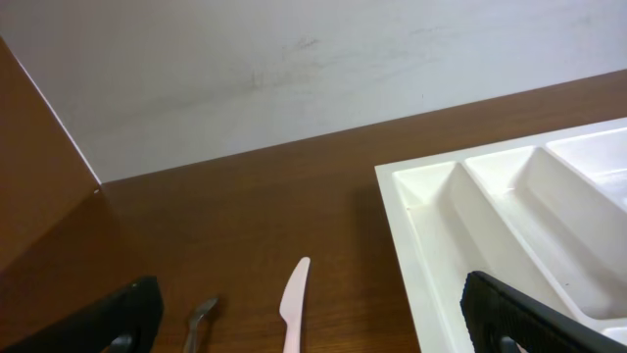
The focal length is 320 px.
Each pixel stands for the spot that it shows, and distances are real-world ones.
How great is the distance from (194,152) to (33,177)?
0.269 m

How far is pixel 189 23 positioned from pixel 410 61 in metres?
0.374

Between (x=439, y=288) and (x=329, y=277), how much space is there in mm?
102

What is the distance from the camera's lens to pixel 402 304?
27.1 centimetres

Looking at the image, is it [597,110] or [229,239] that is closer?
[229,239]

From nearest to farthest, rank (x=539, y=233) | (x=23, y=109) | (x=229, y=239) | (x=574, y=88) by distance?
(x=539, y=233) → (x=229, y=239) → (x=574, y=88) → (x=23, y=109)

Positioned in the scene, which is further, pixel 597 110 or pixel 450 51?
pixel 450 51

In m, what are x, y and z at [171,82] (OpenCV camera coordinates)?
(-0.256, -0.169, 0.567)

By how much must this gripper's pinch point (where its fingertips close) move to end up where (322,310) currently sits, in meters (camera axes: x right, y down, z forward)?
(0.008, 0.086, 0.190)

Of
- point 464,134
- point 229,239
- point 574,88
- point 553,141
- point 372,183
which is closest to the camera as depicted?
point 553,141

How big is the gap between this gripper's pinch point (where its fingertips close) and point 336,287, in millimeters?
220

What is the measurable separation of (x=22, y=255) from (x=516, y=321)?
67.5 cm

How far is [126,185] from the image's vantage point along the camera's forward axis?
0.636m

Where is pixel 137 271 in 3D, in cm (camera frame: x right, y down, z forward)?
(-22.2, 11.7, 39.5)

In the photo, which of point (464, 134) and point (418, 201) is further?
point (464, 134)

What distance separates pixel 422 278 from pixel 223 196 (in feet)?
1.174

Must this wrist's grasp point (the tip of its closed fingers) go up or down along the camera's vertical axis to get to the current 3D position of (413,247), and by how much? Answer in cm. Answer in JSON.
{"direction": "down", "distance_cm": 2.3}

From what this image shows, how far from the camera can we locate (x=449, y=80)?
1.818 feet

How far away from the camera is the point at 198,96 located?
22.71 inches

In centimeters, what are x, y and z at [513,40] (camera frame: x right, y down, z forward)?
(32.8, -22.6, 52.0)

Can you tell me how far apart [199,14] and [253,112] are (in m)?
0.179

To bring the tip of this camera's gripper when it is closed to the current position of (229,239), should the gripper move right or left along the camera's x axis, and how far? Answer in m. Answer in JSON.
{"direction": "left", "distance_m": 0.108}

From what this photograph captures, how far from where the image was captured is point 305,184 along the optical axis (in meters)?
0.474

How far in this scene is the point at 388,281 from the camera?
293 millimetres

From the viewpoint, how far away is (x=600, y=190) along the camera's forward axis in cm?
25.9

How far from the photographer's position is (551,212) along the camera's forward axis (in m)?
0.314

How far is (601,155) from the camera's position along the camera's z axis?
0.335m
